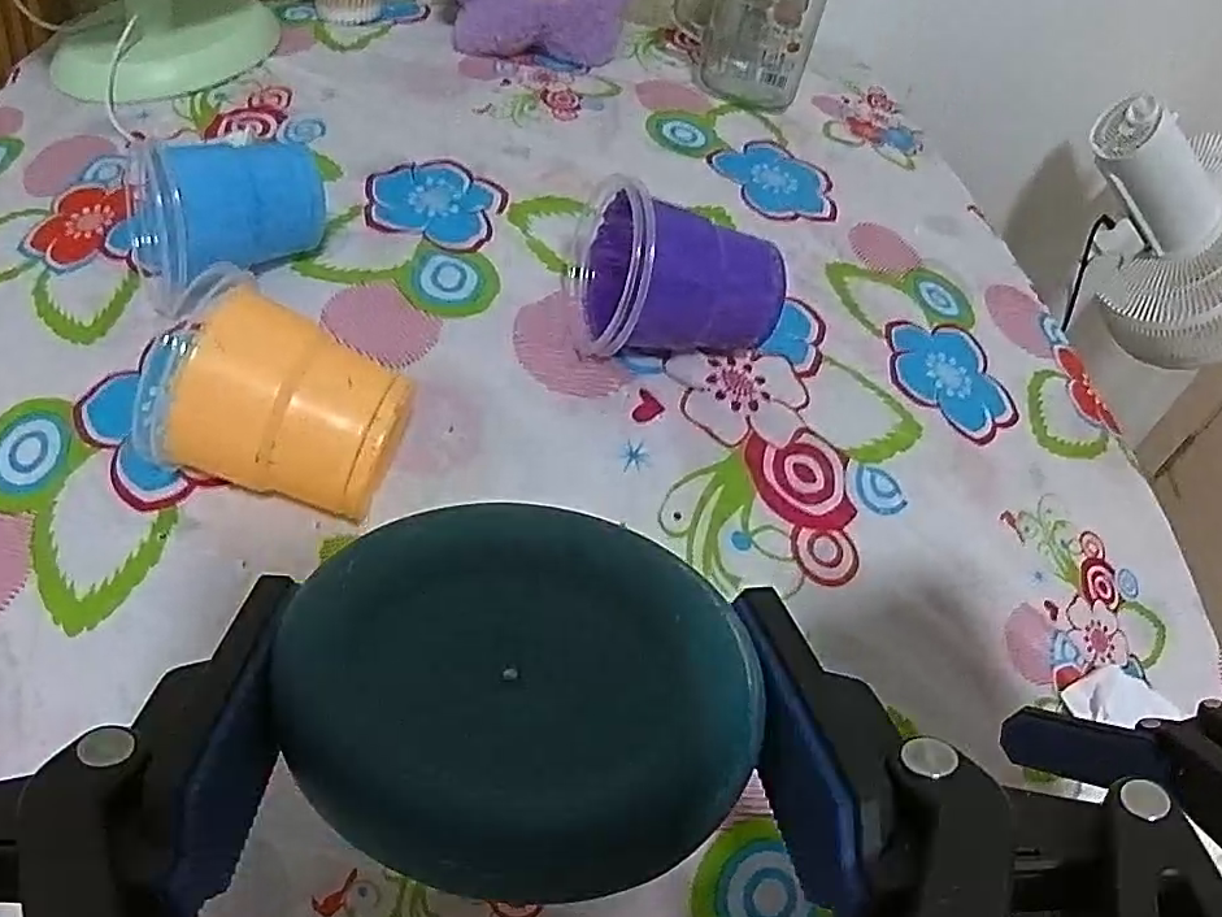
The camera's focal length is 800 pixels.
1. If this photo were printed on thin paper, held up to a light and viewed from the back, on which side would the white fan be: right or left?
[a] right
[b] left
[b] left
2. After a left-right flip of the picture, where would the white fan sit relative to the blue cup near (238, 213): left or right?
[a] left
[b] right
[a] left
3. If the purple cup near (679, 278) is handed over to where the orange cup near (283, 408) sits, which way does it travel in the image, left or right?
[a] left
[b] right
[a] left
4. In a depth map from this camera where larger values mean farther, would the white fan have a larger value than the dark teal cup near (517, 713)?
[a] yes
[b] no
[a] yes
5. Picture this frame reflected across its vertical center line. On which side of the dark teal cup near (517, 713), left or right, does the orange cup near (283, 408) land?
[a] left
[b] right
[b] right
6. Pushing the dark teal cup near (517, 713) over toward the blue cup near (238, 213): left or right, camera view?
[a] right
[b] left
[b] left
